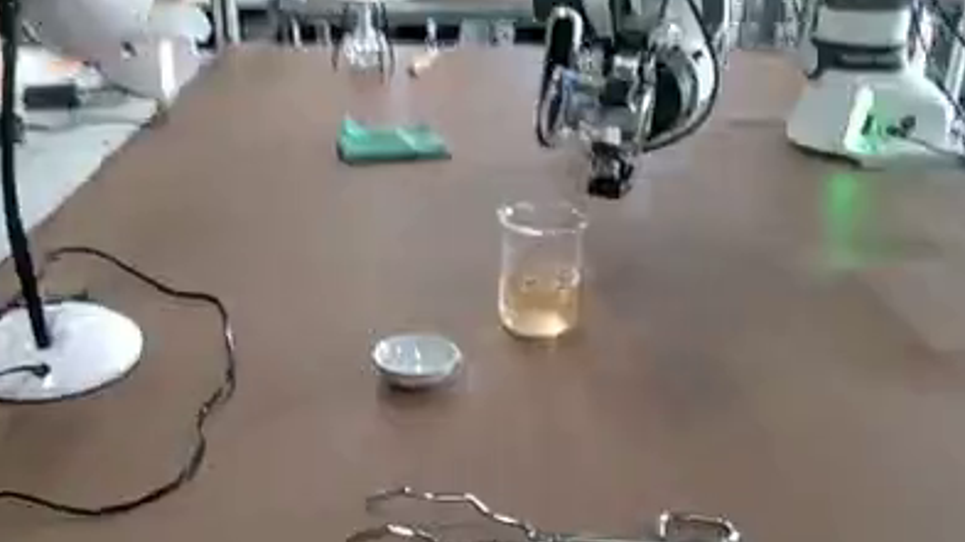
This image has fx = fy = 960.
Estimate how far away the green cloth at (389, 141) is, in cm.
129.5
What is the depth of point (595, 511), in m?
0.605
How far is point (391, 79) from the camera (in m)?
1.661
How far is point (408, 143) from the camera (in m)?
1.285
